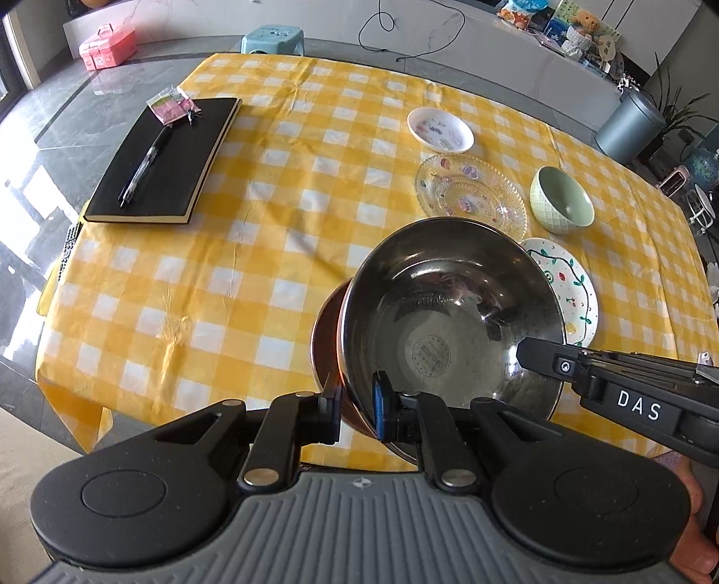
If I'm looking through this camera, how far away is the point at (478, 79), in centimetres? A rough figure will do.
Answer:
I'd estimate 126 cm.
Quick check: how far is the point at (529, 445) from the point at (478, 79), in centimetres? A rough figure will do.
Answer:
Approximately 168 cm.
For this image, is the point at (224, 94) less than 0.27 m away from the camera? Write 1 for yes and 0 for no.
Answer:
0
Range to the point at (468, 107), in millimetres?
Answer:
It's about 470 mm away.
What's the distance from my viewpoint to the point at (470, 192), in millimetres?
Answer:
It's roughly 384 mm from the lens.
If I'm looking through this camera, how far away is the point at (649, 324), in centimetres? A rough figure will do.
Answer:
Roughly 37 cm from the viewpoint.
